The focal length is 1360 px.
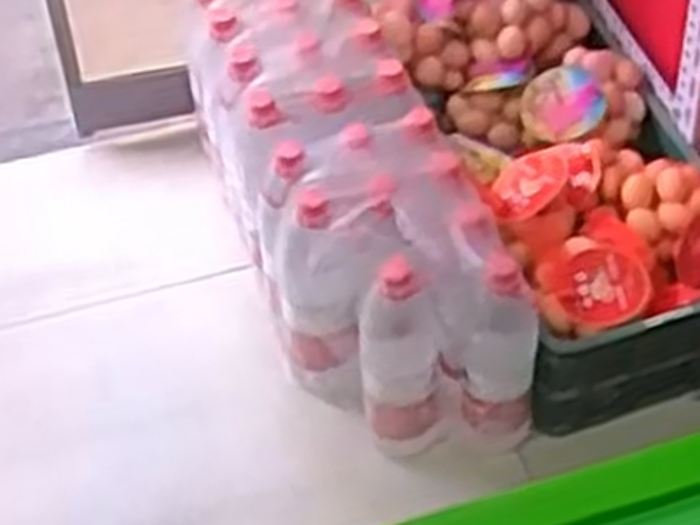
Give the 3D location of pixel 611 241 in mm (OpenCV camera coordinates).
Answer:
(321, -26, 1645)

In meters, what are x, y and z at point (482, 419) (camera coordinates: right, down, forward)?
(0.160, 0.188, 1.622)

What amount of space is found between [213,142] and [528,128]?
0.435 meters

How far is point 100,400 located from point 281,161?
1.378 feet

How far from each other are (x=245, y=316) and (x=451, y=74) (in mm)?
426

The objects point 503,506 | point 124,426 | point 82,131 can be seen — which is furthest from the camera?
point 82,131

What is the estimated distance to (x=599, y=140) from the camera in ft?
5.709

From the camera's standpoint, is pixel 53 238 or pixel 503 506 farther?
pixel 53 238

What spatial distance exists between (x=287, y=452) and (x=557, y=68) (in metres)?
0.603

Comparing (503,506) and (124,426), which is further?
(124,426)

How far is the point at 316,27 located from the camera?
1743 millimetres

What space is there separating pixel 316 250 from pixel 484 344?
218mm

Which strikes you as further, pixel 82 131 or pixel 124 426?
pixel 82 131

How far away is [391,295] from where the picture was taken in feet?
4.778

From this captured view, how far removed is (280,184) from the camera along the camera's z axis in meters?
1.620

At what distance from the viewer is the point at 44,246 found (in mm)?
1923

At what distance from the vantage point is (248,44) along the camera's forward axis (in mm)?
1706

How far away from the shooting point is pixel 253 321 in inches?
69.16

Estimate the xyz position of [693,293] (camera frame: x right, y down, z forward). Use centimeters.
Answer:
(41.8, 3.8, 161.9)

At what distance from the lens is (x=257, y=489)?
173.2 cm

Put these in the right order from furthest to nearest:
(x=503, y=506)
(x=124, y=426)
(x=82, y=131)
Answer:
(x=82, y=131)
(x=124, y=426)
(x=503, y=506)

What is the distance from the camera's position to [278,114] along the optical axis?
1.665 metres

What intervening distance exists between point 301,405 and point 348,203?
31.7cm
